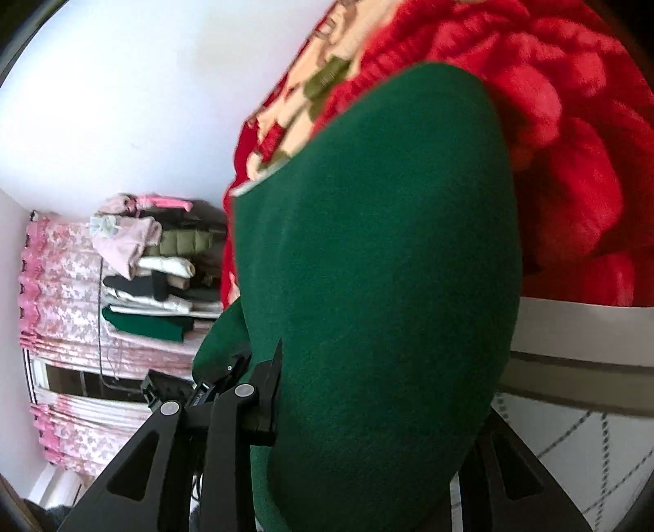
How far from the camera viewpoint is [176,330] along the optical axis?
59.34 inches

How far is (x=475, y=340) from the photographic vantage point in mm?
63

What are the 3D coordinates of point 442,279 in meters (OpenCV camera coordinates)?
(0.033, 0.001, 0.068)

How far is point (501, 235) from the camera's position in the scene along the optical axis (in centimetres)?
6.5

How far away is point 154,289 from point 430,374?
1759 millimetres

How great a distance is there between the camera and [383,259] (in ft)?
0.26

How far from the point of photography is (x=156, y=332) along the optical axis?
56.74 inches

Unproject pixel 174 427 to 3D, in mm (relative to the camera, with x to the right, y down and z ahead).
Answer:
(-49, 47, 55)

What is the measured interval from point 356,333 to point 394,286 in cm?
2.1

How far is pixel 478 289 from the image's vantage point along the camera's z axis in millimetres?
65

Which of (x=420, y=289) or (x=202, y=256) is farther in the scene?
(x=202, y=256)

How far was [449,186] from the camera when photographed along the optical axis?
0.231 ft

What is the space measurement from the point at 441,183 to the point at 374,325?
53mm

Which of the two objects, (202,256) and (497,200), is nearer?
(497,200)

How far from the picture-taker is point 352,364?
0.259ft

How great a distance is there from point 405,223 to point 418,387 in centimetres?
5.3

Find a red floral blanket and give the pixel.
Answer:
(572, 122)
